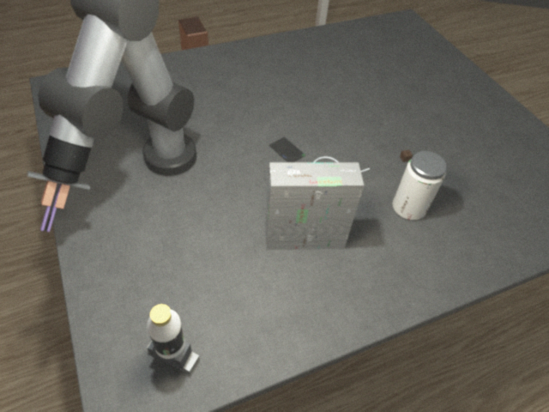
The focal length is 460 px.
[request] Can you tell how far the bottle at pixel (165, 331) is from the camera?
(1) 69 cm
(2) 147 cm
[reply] (1)
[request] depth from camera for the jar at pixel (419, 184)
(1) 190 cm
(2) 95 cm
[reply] (2)
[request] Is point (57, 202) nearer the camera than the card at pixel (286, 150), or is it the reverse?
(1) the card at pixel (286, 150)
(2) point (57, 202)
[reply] (2)
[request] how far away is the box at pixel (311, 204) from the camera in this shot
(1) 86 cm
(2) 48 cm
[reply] (1)
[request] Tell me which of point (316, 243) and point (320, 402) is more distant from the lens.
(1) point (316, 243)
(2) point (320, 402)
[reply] (2)
